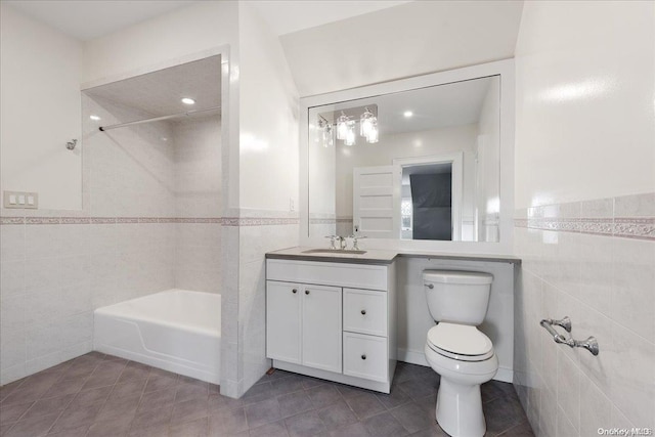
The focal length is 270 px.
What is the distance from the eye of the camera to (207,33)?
181 centimetres

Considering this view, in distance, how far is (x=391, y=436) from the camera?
142cm

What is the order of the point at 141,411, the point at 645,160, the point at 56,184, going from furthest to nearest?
the point at 56,184
the point at 141,411
the point at 645,160

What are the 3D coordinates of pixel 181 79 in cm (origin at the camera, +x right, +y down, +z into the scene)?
(-112, -107, 208)

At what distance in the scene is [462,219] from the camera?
6.77ft

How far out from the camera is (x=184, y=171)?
9.96 feet

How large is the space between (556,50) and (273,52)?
1778 millimetres

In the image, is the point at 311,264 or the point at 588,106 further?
the point at 311,264

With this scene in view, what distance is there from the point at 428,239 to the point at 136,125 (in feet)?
9.74

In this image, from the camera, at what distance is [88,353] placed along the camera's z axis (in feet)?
7.47

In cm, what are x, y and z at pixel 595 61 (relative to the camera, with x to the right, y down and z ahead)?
(91, -54, 93)

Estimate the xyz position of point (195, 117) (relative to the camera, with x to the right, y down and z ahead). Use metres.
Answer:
(-1.42, -1.09, 2.92)

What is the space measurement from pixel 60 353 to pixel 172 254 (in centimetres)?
118

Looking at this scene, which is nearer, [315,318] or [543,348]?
[543,348]

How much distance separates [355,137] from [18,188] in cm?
248

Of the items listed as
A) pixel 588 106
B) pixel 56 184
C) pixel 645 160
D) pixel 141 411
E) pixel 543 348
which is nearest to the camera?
pixel 645 160

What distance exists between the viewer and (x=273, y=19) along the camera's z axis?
6.56 feet

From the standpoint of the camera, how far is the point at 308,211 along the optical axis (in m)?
2.52

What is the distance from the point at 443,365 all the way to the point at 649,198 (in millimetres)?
1116

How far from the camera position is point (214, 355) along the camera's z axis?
1870mm

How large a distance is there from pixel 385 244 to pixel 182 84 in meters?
2.09

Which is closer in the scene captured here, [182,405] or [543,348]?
[543,348]

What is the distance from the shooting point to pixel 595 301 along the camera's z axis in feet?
2.93
